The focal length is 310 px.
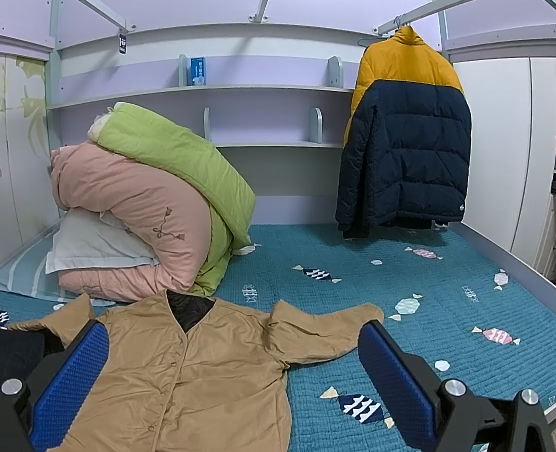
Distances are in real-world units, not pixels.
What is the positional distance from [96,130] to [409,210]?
1.081 m

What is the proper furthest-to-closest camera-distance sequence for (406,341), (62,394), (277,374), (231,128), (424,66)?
(231,128) → (424,66) → (406,341) → (277,374) → (62,394)

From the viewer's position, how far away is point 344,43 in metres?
1.158

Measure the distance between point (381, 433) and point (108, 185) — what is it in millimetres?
825

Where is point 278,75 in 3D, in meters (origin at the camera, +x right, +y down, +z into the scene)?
(0.015, -0.608, 1.164)

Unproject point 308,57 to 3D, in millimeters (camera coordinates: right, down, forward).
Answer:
(145, -691, 1156)

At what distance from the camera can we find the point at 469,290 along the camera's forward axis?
86.8 centimetres

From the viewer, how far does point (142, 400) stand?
1.448 ft

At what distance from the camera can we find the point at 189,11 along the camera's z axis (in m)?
0.995

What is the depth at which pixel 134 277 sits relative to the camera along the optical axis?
737mm

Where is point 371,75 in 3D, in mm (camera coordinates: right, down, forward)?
(332, -508, 942)

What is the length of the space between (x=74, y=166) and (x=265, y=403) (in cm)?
74.4

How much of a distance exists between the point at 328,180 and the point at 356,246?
0.324 metres

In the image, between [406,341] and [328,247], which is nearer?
[406,341]

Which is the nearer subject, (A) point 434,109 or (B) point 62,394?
(B) point 62,394

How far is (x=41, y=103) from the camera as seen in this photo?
0.928 metres

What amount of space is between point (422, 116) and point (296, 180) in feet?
1.919

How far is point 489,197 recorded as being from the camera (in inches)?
42.39

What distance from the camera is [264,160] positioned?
4.118ft

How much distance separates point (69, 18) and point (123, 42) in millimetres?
333

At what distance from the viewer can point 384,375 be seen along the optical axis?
0.092m

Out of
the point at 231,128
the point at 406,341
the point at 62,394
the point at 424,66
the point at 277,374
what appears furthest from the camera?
the point at 231,128

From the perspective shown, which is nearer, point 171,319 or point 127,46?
point 171,319
